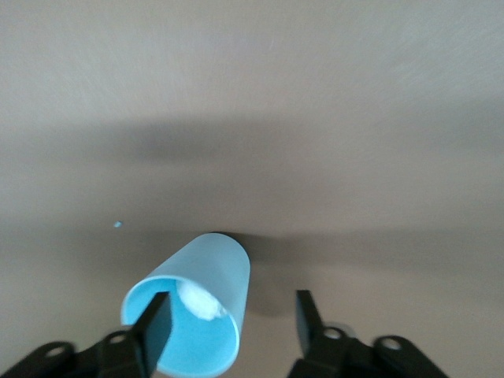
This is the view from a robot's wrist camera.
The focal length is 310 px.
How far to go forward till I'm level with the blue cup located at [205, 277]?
The along-axis distance from the fingertips to the blue cup works out to 1.1 cm.
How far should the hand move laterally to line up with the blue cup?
Centering the tool tip on the blue cup calls for a sideways translation of 1.6 cm to the left.
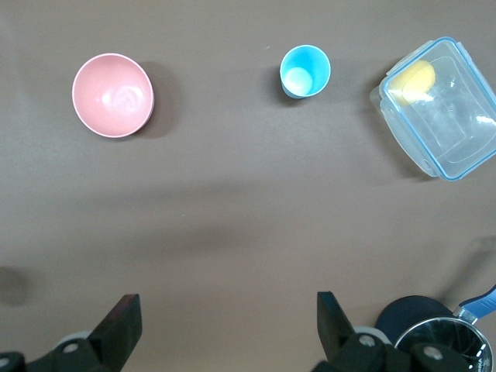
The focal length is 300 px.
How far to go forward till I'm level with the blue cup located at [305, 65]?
The along-axis distance from the fingertips to the blue cup located at [305, 65] works out to 37.3 cm.
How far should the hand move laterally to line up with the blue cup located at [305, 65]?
Centering the tool tip on the blue cup located at [305, 65] calls for a sideways translation of 10.9 cm to the right.
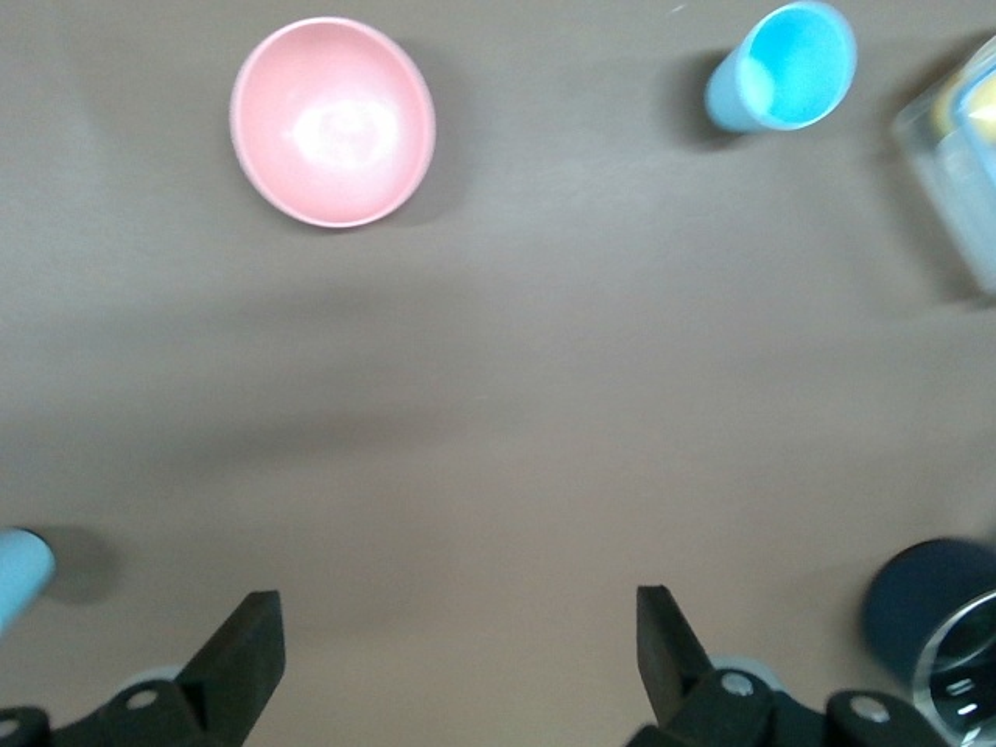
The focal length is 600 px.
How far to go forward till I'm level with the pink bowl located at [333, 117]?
The along-axis distance from the fingertips to the pink bowl works out to 30.7 cm.
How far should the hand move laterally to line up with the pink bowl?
Centering the tool tip on the pink bowl calls for a sideways translation of 11.0 cm to the left.
